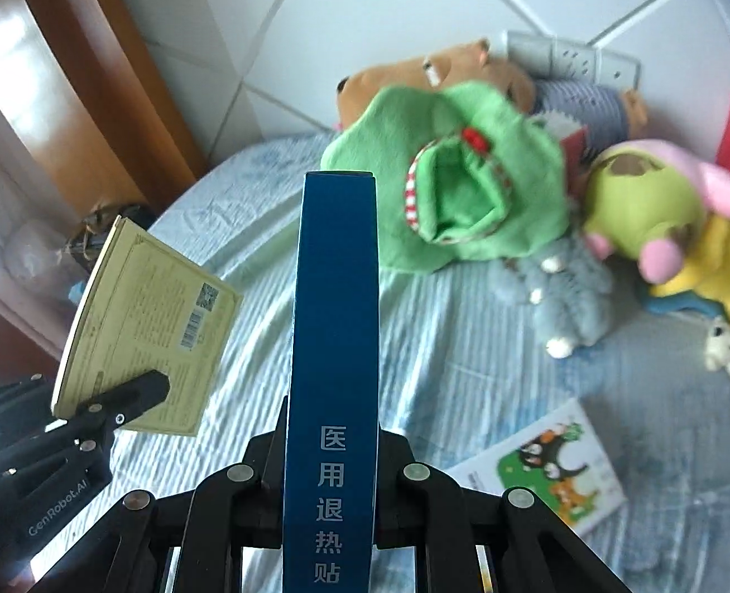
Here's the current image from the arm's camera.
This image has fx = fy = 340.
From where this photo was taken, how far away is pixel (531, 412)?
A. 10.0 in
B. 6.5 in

A. 10.0 in

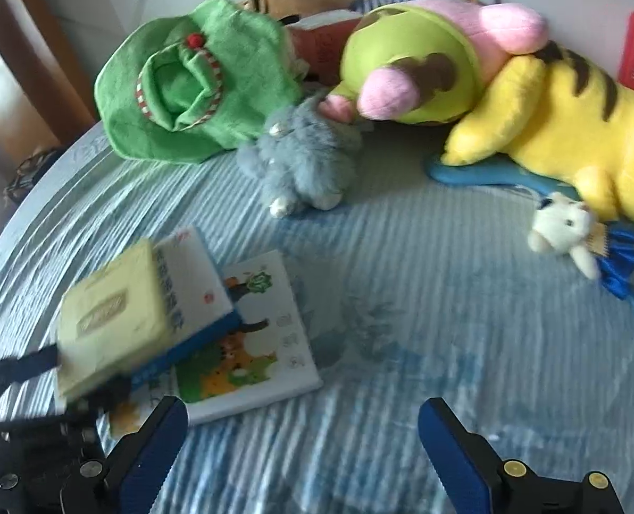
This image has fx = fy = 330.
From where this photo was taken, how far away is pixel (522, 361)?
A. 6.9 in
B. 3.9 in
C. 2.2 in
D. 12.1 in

A. 6.9 in

